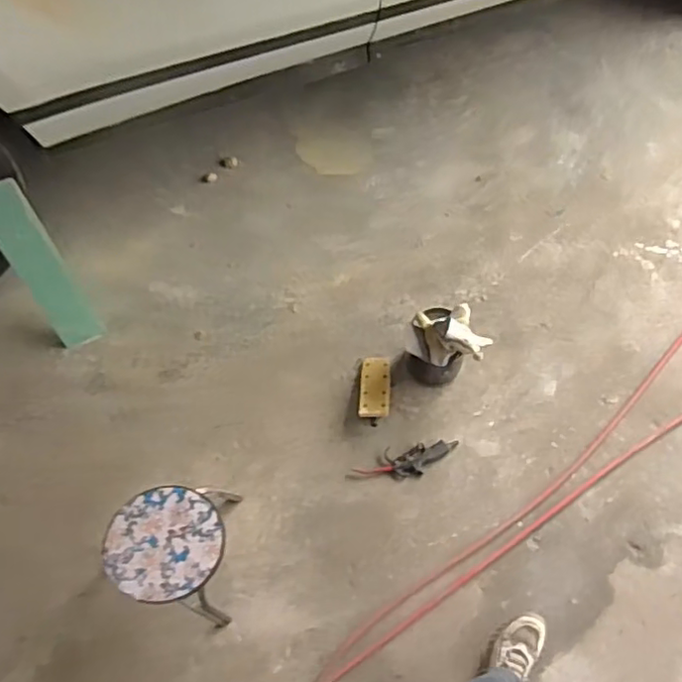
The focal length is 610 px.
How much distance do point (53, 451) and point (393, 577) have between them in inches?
35.03

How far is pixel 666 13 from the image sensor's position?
1.943 meters

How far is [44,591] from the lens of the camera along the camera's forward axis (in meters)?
1.468

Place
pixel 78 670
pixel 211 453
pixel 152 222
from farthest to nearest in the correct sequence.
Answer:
1. pixel 152 222
2. pixel 211 453
3. pixel 78 670

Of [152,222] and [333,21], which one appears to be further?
[152,222]

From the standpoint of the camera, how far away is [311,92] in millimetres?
1927

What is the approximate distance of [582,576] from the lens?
130.2cm

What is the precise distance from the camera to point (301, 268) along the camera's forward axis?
1729mm

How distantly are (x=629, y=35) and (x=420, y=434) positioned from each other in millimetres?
1490

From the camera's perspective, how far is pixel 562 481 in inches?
55.72

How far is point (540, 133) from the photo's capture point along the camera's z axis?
6.274ft

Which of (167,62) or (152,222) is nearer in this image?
(167,62)

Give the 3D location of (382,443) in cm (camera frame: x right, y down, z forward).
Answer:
(11.5, 26.7, 150.1)

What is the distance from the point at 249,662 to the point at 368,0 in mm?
1513

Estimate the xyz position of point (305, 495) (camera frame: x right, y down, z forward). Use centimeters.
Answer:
(-7.3, 38.5, 147.0)

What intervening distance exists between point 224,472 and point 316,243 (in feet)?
2.208

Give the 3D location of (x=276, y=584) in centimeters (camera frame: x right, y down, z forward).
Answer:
(-14.0, 57.2, 138.2)

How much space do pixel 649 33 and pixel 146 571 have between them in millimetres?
2132

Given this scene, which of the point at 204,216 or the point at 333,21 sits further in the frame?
the point at 204,216

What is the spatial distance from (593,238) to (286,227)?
881 mm

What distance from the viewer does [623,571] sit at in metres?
1.299

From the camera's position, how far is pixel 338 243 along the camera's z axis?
175.3cm

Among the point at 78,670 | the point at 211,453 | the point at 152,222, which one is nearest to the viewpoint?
the point at 78,670
